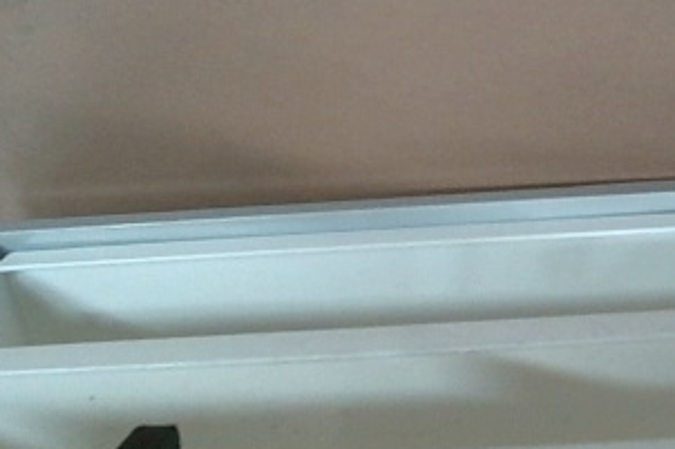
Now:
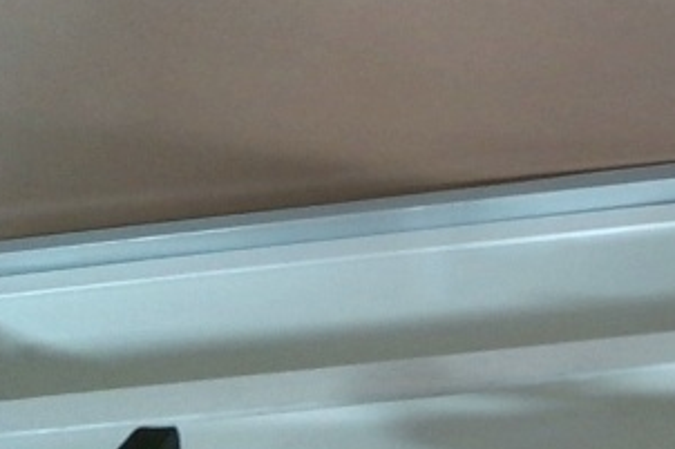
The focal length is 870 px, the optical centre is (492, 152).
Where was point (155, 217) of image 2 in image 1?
[207, 204]
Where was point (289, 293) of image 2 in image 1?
[326, 275]
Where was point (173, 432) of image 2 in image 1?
on the gripper
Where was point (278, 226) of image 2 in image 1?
[320, 215]
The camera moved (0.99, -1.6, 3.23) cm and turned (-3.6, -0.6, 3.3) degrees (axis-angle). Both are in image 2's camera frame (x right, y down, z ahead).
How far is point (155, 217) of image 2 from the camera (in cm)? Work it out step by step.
In image 1: (207, 204)
Lens distortion: small
With the camera's turn undone = (207, 204) rotated by (3.6, 0.6, -3.3) degrees = (220, 165)
Shift in x = 220 - 155 = 65 px
Pixels from centre = 220 - 492 = -272 px
Depth = (focal length * move right - pixels from centre * move ahead) / shift = (870 * 0.99 - (-272) * 3.23) / 65 = (861.3 - (-878.56)) / 65 = 1739.86 / 65 = 26.8 cm
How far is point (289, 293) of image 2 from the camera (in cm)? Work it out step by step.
In image 1: (326, 275)
Lens distortion: small
With the camera's turn undone = (326, 275) rotated by (3.6, 0.6, -3.3) degrees = (342, 228)
Shift in y = 228 - 293 = -65 px
Pixels from centre = 228 - 152 = 76 px
Depth = (focal length * move down - pixels from centre * move ahead) / shift = (870 * (-1.6) - 76 * 3.23) / (-65) = (-1392 - 245.48) / (-65) = -1637.48 / (-65) = 25.2 cm
